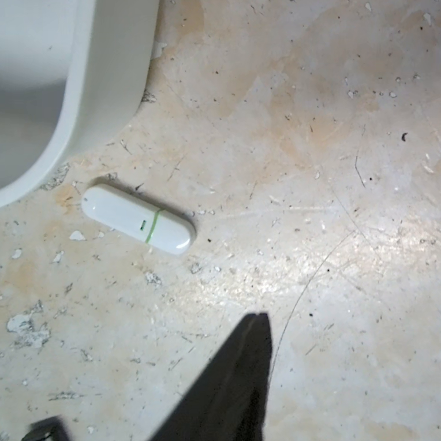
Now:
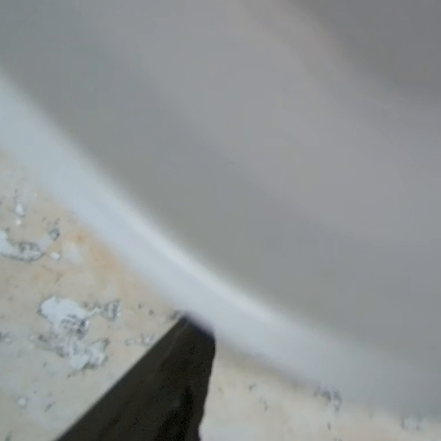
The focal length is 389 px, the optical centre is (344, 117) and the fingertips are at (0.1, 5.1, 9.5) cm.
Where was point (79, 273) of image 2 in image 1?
[15, 299]
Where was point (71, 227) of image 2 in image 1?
out of view
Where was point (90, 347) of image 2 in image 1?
[40, 331]
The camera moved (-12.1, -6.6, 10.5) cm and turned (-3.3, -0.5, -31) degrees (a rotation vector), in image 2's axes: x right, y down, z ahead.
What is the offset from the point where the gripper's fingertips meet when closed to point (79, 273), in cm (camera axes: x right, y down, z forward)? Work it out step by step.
In image 1: (15, 299)
Lens distortion: small
Corrected for the turn = (15, 299) rotated by (3.3, 0.5, 31) degrees = (-16, 84)
Parallax in y = 84 − 273 = -189 px
Pixels from centre = 84 − 117 = -33 px
Depth = (focal length × move down − pixels from centre × move ahead) / parallax = (389 × (-6.6) − (-33) × 10.5) / (-189) = (-2567.4 − (-346.5)) / (-189) = -2220.9 / (-189) = 11.8 cm
Right of the camera ≈ -8.1 cm
Down from the camera ≈ 4.4 cm
Offset = (right, down, depth) − fingertips = (-8.1, 4.4, 11.8) − (0.1, 5.1, 9.5) = (-8.2, -0.7, 2.3) cm
Between the fingers? no
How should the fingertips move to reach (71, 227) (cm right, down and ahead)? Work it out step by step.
In image 1: out of view, so can't triangulate
Depth ≈ 10.8 cm
Right of the camera ≈ -7.6 cm
Down from the camera ≈ 2.9 cm
Offset = (right, down, depth) − fingertips = (-7.6, 2.9, 10.8) − (0.1, 5.1, 9.5) = (-7.7, -2.2, 1.3) cm
Between the fingers? no
